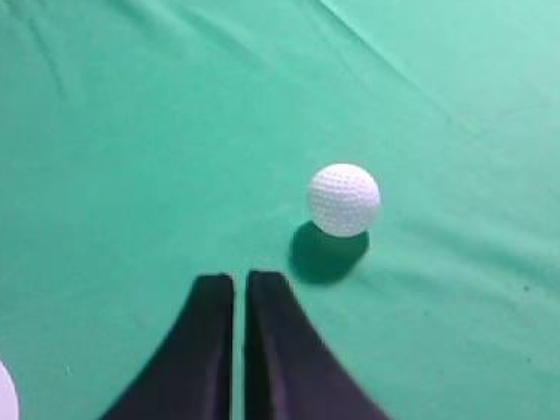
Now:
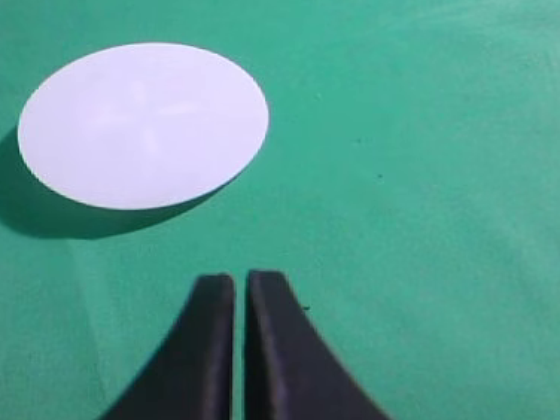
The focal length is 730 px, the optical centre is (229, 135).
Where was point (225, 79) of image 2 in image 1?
out of view
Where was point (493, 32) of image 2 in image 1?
[220, 264]
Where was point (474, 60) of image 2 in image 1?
hidden
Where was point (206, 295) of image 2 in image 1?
on the gripper
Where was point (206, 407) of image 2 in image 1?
on the gripper
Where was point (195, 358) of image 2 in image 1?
on the gripper
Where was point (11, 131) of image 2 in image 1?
out of view
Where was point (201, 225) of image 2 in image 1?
out of view
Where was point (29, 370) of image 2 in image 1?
out of view
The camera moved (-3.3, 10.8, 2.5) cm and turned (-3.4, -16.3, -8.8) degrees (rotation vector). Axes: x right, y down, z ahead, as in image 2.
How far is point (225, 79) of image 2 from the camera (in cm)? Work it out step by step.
Match in image 1: out of view, so can't triangulate
Depth ≈ 37.1 cm
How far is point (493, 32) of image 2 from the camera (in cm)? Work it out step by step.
Match in image 1: (220, 264)
Lens distortion: small
Corrected for the turn = (220, 264) rotated by (3.4, 16.3, 8.8) degrees = (414, 237)
Disparity in y = 237 - 32 = 205 px
Pixels from centre = 237 - 135 = 102 px
Depth = (focal length * move down - pixels from centre * move ahead) / disparity = (730 * 10.8 - 102 * 2.5) / 205 = (7884 - 255) / 205 = 7629 / 205 = 37.2 cm
